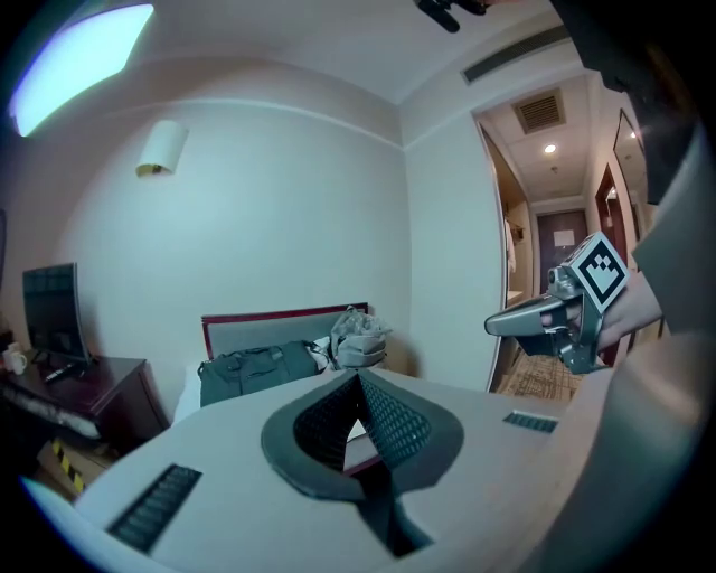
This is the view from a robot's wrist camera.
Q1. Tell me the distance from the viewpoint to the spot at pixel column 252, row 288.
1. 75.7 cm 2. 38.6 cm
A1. 1. 75.7 cm

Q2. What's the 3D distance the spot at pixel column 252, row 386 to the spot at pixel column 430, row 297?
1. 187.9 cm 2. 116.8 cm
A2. 2. 116.8 cm

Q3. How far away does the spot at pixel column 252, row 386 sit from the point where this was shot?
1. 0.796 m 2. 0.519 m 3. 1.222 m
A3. 2. 0.519 m

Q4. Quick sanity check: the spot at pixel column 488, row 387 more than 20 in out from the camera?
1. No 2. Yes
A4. 2. Yes

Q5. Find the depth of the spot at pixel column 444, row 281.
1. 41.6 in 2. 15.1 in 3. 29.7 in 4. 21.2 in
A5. 1. 41.6 in

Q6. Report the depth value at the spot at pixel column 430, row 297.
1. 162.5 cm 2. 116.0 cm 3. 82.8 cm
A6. 2. 116.0 cm

